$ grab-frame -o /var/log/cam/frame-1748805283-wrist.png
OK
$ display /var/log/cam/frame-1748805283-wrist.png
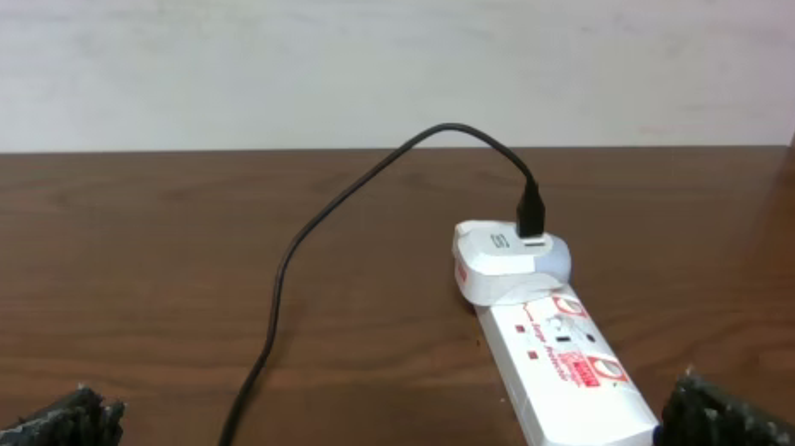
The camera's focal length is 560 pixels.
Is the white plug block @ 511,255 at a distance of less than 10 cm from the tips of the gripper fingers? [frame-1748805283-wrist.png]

No

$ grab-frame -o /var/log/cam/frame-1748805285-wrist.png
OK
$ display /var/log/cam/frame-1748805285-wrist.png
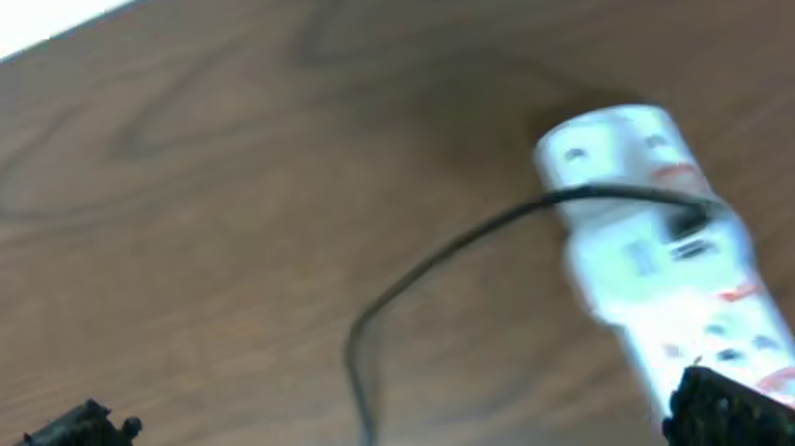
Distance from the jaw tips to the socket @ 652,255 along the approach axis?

14 cm

